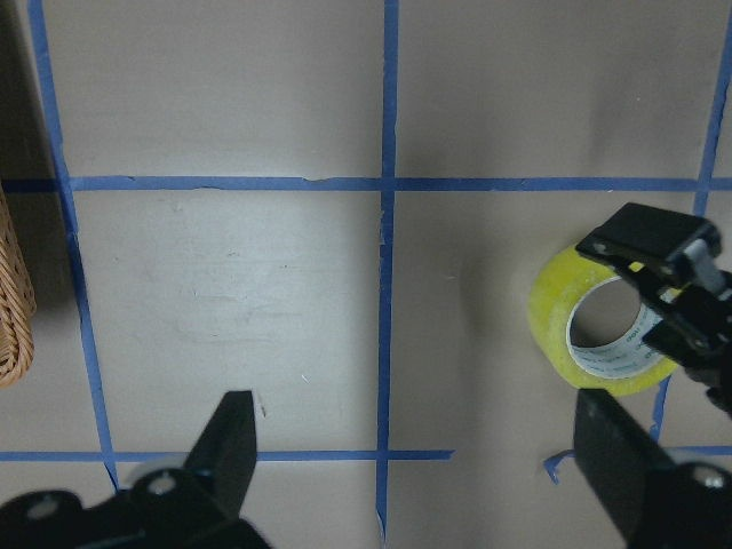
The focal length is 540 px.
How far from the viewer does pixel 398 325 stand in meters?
0.43

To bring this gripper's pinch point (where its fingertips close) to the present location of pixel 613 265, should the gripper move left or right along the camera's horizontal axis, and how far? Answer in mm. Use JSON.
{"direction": "right", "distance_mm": 131}

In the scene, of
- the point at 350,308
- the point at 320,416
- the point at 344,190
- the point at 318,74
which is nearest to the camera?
the point at 318,74

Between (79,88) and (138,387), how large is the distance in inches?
9.31

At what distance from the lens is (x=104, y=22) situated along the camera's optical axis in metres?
0.36

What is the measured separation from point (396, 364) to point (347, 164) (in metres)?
0.17

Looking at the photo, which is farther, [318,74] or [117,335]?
[117,335]

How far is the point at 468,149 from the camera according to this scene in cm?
39.2

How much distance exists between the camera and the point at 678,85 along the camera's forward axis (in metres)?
0.38

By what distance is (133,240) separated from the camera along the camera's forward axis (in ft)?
1.33

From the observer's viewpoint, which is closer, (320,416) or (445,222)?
(445,222)

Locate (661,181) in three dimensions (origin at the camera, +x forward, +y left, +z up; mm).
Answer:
(403, -216, 69)

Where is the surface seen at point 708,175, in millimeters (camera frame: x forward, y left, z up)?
(403, -251, 73)

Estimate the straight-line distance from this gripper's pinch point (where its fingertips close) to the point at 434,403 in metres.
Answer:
0.31

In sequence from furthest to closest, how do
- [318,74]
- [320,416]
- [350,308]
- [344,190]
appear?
1. [320,416]
2. [350,308]
3. [344,190]
4. [318,74]

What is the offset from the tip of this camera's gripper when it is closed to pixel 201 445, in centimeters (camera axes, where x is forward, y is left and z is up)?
(-4.5, 4.9, 0.2)

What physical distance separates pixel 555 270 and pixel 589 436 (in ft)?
0.94

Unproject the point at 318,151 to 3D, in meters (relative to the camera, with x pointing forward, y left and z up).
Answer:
(0.390, 0.041, 0.088)

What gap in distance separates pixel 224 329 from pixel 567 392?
29.4cm

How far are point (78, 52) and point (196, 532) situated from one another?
1.263 ft

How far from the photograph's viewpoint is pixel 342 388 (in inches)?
17.78

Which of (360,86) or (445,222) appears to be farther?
(445,222)

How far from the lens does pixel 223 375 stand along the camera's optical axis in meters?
0.45

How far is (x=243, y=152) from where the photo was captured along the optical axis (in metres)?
0.39

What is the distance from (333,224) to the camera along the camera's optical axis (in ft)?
1.34

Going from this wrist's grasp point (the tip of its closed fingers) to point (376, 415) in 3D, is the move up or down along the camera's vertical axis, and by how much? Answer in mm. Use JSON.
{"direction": "down", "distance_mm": 85}

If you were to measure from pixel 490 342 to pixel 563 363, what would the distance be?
0.07 metres
